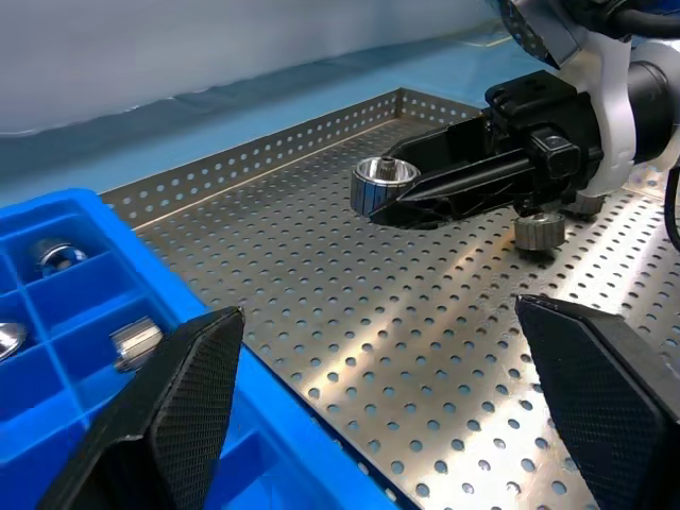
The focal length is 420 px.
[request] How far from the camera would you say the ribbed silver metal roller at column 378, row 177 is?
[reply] That's 198 millimetres.
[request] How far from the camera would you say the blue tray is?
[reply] That's 164 millimetres.
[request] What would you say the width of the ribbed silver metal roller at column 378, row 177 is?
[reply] I'd say 31 millimetres.
